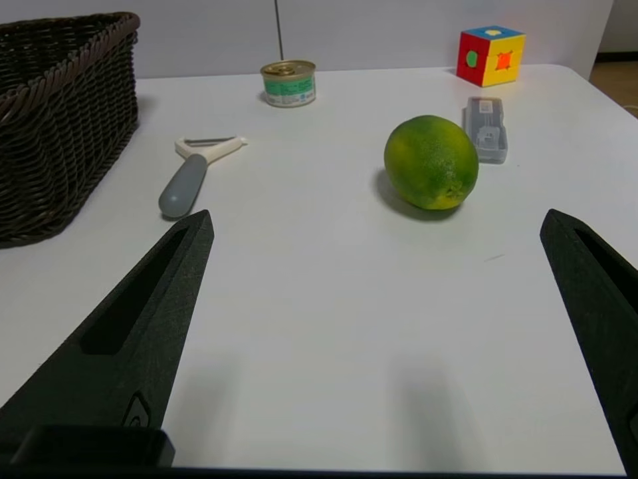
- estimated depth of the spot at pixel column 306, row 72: 50 cm
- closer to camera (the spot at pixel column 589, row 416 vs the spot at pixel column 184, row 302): The spot at pixel column 184, row 302
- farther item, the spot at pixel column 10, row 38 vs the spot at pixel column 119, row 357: The spot at pixel column 10, row 38
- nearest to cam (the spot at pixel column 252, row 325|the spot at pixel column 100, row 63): The spot at pixel column 252, row 325
